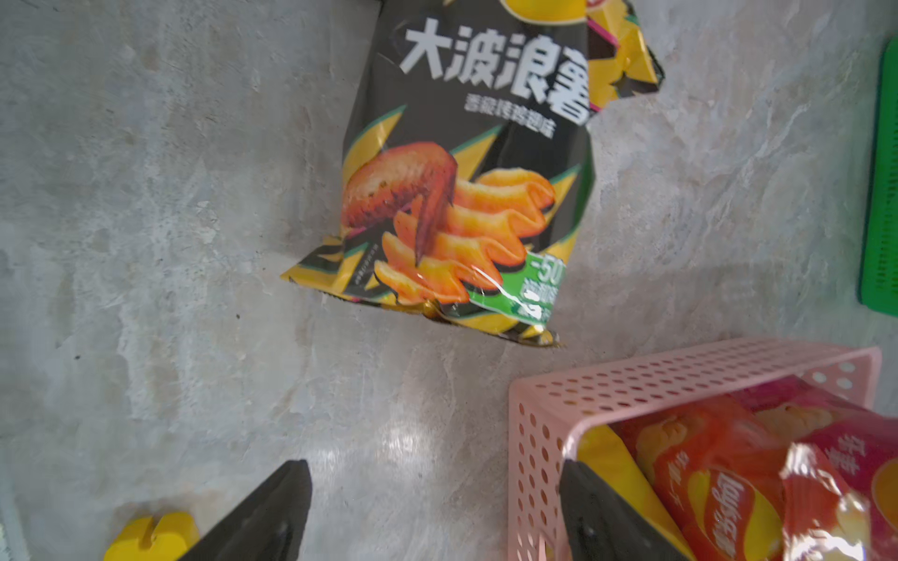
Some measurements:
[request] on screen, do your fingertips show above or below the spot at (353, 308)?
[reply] below
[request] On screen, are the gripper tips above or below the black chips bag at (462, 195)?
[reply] below
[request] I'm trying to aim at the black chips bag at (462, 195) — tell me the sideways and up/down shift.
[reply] 0.012 m right and 0.061 m up
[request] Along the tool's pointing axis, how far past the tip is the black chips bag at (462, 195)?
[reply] 0.083 m
